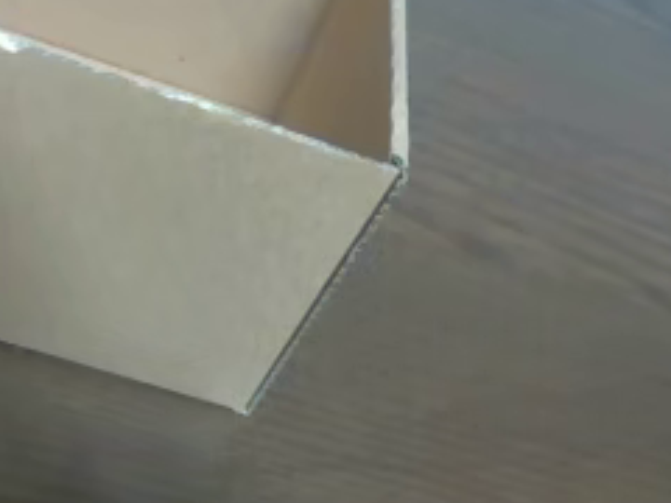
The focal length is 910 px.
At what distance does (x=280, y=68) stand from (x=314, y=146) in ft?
0.497

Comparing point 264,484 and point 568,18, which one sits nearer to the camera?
point 264,484

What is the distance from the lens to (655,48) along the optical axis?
1.676 feet

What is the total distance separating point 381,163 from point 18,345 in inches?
4.64

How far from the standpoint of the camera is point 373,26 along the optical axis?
24.0 cm

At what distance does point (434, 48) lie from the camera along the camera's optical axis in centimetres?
42.4

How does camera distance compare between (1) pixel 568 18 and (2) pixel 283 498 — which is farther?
(1) pixel 568 18

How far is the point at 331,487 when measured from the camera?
0.252m

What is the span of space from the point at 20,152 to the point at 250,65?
0.152 m

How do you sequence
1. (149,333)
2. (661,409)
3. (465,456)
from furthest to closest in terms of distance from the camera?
(661,409), (465,456), (149,333)

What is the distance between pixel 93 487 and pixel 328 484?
66mm

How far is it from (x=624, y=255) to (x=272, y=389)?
17.8 cm

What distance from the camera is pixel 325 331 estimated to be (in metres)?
0.289

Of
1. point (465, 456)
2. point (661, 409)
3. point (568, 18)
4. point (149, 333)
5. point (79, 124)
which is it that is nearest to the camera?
point (79, 124)

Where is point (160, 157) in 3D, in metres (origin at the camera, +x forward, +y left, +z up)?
(0.184, 0.036, 0.019)

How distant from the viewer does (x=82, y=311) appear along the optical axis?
223 mm

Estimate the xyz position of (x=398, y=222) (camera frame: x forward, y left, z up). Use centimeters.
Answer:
(33.5, -2.1, 1.0)

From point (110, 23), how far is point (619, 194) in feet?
0.738

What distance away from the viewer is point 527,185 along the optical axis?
382 millimetres

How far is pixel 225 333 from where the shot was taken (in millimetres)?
226

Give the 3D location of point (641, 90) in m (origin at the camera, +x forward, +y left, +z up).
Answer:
(0.474, -0.148, 0.079)

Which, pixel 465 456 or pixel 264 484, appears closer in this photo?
pixel 264 484

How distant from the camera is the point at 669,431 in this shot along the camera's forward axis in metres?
0.322
